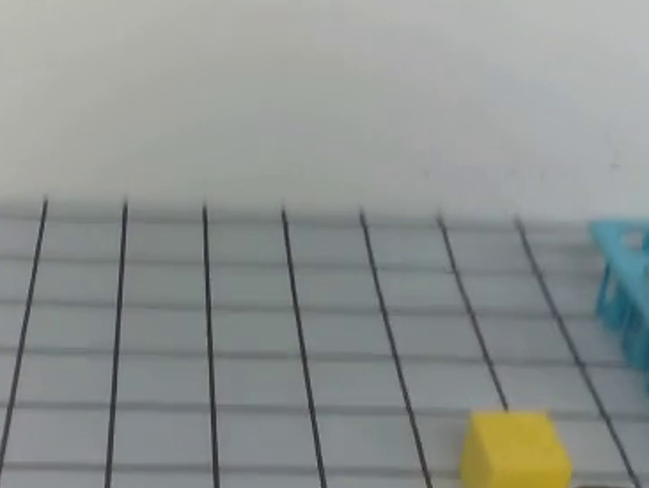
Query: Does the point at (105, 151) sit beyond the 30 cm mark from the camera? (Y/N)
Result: Y
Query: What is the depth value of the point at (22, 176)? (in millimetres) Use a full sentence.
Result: From where the picture was taken, the point at (22, 176) is about 710 mm away.
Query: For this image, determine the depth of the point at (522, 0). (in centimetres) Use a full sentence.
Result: The point at (522, 0) lies at roughly 67.5 cm from the camera.
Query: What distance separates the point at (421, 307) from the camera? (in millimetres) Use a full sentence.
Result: From where the picture was taken, the point at (421, 307) is about 664 mm away.
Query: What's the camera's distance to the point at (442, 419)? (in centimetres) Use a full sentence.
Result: Measured from the camera, the point at (442, 419) is 58.0 cm away.
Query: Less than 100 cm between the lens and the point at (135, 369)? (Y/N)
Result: Y
